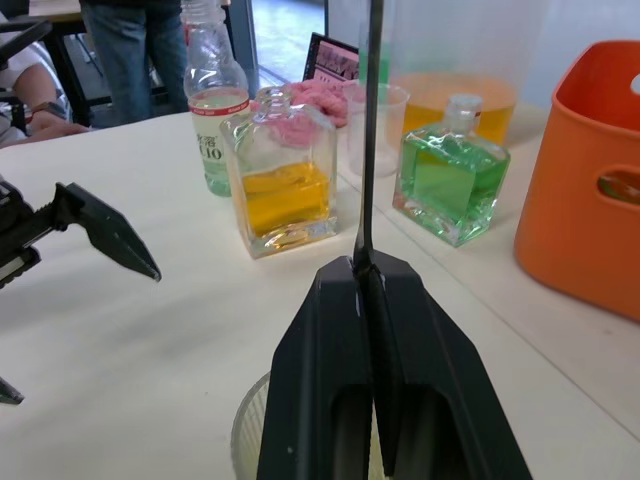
Of pixel (x=513, y=91) and pixel (x=432, y=262), the camera is farther from pixel (x=513, y=91).
Looking at pixel (x=214, y=381) and pixel (x=526, y=62), what sits nearer the lens is pixel (x=214, y=381).
Along the camera's viewing axis, pixel (x=587, y=172) is 10.4 inches out.
